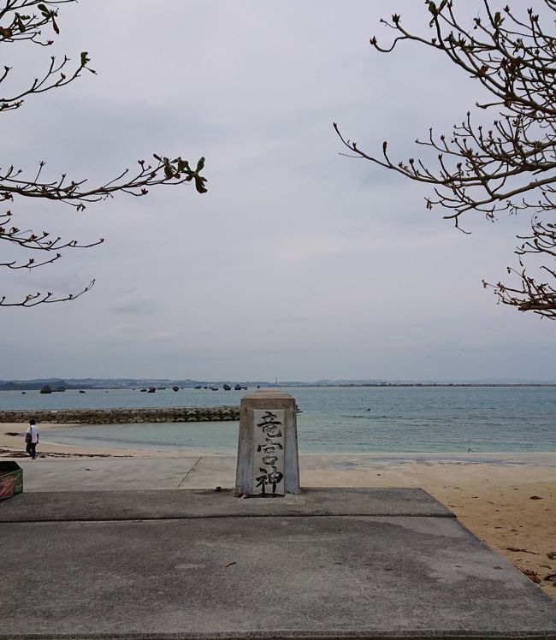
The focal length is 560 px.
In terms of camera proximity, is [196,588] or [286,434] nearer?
[196,588]

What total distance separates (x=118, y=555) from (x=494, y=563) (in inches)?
123

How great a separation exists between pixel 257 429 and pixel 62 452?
1741 cm

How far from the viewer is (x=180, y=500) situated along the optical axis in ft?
23.3

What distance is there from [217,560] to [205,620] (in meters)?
1.22

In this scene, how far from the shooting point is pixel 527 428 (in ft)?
138

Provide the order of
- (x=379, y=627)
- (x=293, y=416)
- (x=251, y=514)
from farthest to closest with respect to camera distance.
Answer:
1. (x=293, y=416)
2. (x=251, y=514)
3. (x=379, y=627)

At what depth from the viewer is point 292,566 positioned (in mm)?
4441

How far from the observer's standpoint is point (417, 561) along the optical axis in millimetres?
4602

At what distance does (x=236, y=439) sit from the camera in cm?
3219

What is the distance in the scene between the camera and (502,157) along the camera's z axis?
4664 mm

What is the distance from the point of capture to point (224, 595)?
384 cm

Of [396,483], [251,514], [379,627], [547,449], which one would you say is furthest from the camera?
[547,449]

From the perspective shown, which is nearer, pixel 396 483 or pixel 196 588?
pixel 196 588

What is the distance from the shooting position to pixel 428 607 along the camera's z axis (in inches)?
142

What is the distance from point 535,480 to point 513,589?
9297mm

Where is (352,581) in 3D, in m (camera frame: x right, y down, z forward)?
(0.54, 1.90, 4.11)

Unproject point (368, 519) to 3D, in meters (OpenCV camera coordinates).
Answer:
(0.97, 2.14, 6.06)

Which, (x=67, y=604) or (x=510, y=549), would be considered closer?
(x=67, y=604)

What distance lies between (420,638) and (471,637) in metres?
0.30

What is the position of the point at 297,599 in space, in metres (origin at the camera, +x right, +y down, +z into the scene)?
(0.13, 1.86, 3.76)

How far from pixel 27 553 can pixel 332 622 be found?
292 centimetres

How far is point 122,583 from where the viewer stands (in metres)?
4.10
